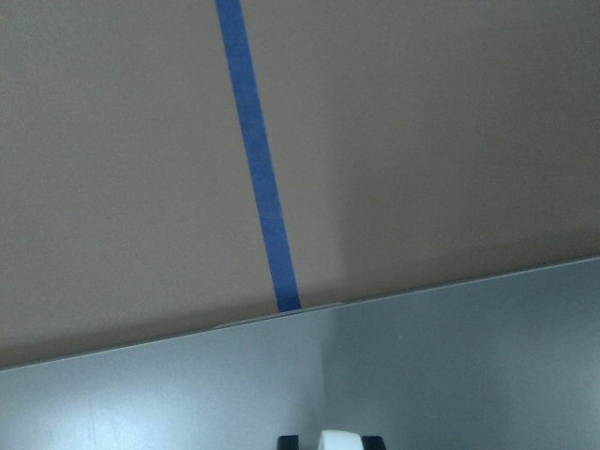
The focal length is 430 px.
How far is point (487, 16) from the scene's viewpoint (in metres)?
0.176

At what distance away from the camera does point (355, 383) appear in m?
0.182

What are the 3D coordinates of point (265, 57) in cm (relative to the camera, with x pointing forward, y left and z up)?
(18.0, 1.4, 7.0)

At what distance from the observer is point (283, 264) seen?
18.9 centimetres

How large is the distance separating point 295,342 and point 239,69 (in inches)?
4.57

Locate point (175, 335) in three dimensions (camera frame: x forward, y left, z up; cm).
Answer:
(18.8, 5.4, -4.7)

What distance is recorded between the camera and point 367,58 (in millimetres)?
179

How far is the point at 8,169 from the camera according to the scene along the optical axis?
0.617 ft

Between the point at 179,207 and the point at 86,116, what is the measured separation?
5.5 centimetres

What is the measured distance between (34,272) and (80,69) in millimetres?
90

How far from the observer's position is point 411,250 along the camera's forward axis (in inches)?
7.36

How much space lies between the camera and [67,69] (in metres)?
0.183

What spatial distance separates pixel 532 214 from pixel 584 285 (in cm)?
3.5

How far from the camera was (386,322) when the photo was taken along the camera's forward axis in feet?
0.592

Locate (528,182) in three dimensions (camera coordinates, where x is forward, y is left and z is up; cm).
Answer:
(18.3, -9.6, 1.9)

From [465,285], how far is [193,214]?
11.8 cm

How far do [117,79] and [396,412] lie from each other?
183 millimetres

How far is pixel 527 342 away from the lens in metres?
0.179
